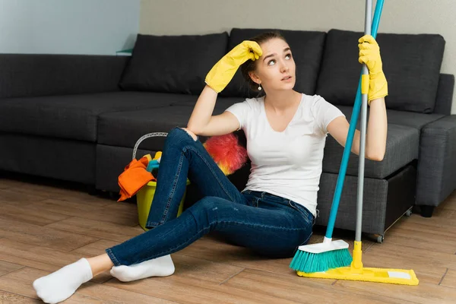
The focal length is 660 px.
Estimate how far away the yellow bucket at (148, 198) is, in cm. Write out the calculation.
Edges: (148, 182), (148, 229)
True span ≈ 17.7 cm
Span in the image = 229 − 182 = 47 px
Distance from the camera = focal length × true span ÷ span in the image = 660 × 17.7 ÷ 47 = 248.6 cm
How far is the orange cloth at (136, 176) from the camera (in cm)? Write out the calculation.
Edges: (117, 200), (153, 175)
True span ≈ 15.6 cm
Span in the image = √((153 − 117)² + (200 − 175)²) = 44 px
Distance from the camera = focal length × true span ÷ span in the image = 660 × 15.6 ÷ 44 = 234.0 cm
